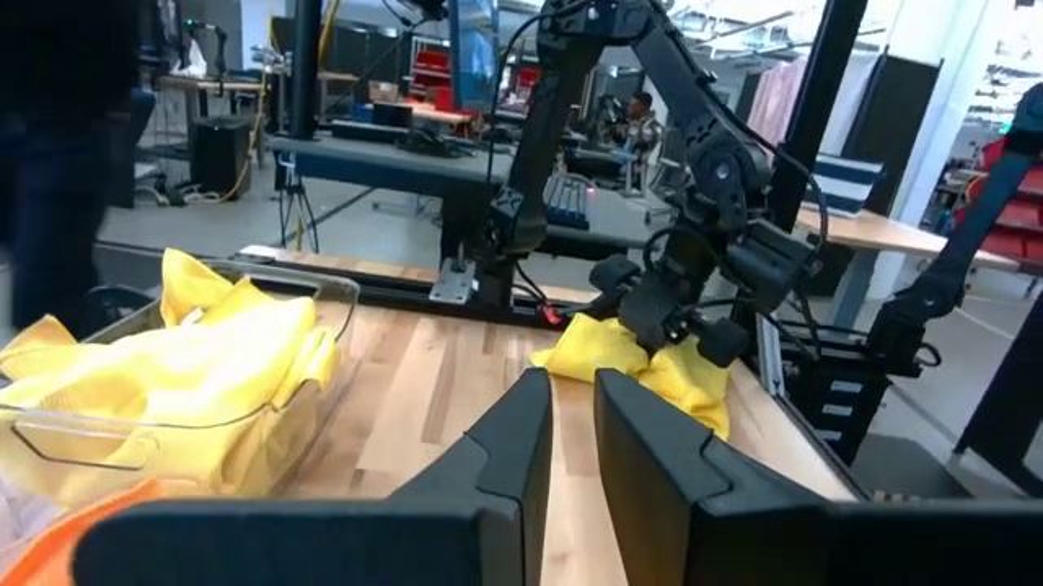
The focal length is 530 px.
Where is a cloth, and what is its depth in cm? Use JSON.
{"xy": [678, 375], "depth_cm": 58.1}
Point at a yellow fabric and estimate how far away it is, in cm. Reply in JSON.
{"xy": [193, 401], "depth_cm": 32.5}
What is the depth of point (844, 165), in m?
2.322
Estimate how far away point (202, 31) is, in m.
4.319
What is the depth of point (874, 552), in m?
0.035
